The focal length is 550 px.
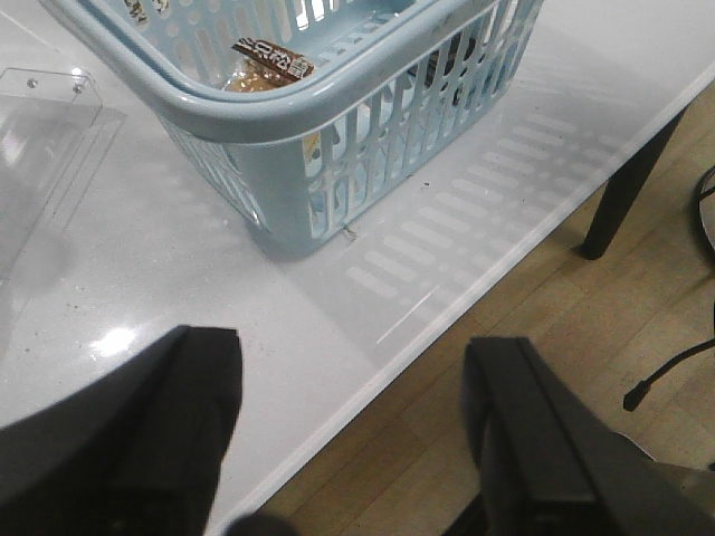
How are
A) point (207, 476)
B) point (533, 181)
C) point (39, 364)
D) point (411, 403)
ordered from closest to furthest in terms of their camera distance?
point (207, 476) < point (39, 364) < point (533, 181) < point (411, 403)

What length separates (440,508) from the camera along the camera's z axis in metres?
1.025

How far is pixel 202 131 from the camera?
9.66 inches

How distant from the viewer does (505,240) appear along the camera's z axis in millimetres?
412

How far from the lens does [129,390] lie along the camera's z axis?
0.281 ft

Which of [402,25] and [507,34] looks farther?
[507,34]

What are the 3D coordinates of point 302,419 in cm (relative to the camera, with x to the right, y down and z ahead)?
(-3.6, 11.3, 35.1)

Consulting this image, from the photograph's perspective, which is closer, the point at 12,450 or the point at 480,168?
the point at 12,450

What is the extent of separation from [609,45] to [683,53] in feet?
0.213

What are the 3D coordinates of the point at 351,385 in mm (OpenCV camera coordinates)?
(-5, 94, 361)

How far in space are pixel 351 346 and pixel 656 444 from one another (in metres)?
0.950

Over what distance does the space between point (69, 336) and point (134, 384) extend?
1.125 ft

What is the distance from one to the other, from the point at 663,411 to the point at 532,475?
120.6 centimetres

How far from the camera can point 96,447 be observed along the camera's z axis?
7.4 centimetres

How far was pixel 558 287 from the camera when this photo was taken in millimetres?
1237

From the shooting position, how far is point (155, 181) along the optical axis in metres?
0.452

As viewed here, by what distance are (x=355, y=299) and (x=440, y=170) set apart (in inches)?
5.25

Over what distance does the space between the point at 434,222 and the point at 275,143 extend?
20.0 centimetres

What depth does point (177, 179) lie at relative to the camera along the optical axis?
1.485ft

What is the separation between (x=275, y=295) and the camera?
39.5cm

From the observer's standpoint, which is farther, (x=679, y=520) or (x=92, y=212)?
(x=92, y=212)

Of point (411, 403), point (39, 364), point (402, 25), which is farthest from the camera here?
point (411, 403)

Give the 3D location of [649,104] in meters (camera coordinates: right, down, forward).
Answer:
(0.250, -0.119, 0.475)
